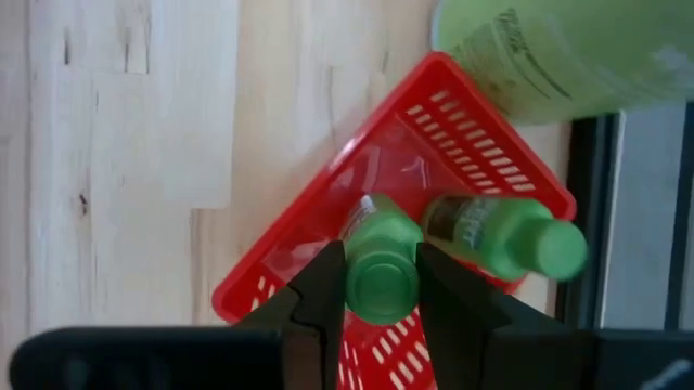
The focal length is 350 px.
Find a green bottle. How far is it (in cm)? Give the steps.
Location: (500, 232)
Edge pixels: (502, 278), (507, 198)
Size in pixels = sqrt((507 - 502)^2 + (278 - 198)^2) = 80 px
True size: about 3.4 cm
Distance = focal length * true size / size in pixels = 350 * 3.4 / 80 = 14.9 cm
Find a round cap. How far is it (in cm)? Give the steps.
Location: (382, 276)
Edge pixels: (382, 239), (382, 324)
Size in pixels = 324 - 239 = 85 px
True size: about 2.3 cm
Distance = focal length * true size / size in pixels = 350 * 2.3 / 85 = 9.5 cm
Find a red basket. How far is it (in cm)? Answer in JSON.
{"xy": [435, 145], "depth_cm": 21.5}
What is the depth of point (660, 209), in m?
0.264
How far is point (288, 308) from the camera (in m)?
0.064
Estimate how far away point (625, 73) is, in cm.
12.6
